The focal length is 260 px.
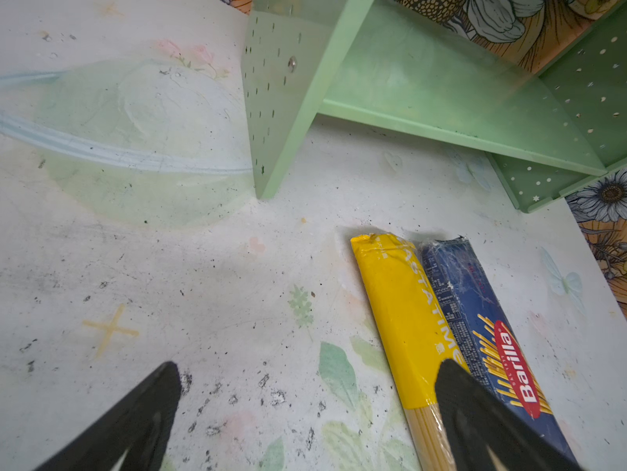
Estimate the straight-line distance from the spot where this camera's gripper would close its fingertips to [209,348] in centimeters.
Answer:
13.1

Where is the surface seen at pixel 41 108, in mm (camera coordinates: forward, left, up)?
(213, 227, 99)

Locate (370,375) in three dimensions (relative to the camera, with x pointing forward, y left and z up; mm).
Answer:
(243, -52, -118)

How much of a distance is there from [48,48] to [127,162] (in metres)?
0.134

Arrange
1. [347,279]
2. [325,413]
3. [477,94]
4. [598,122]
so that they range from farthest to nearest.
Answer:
[598,122]
[477,94]
[347,279]
[325,413]

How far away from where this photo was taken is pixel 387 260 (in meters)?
0.270

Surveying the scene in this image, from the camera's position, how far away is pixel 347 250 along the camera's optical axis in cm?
29.0

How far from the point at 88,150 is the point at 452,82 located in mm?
351

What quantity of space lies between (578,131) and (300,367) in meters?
0.536

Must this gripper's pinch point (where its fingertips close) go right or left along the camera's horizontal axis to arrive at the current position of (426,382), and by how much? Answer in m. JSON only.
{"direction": "right", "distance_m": 0.099}

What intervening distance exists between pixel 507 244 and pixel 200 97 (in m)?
0.490

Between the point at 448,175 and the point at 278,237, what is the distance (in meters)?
0.332

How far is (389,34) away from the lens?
257 millimetres

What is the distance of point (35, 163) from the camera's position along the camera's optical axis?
19.6 cm

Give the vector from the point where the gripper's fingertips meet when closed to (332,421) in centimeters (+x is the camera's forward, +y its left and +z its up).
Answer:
(11.8, -1.7, -9.0)

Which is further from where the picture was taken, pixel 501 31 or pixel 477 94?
pixel 501 31

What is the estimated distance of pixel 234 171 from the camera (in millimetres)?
268

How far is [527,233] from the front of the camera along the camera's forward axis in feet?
1.565

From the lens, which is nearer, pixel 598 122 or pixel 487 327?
pixel 487 327

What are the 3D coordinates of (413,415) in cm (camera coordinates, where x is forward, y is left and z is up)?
(23.1, -8.5, -14.3)

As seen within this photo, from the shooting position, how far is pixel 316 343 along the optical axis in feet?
0.767

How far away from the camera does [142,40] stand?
0.941ft

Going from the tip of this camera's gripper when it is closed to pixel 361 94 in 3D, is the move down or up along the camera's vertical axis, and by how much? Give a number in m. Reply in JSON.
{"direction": "up", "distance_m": 0.144}

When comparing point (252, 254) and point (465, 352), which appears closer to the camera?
point (252, 254)

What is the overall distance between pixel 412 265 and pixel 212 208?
0.209m

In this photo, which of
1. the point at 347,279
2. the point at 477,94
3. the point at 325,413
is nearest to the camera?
the point at 325,413

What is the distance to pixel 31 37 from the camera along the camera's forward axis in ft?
0.768
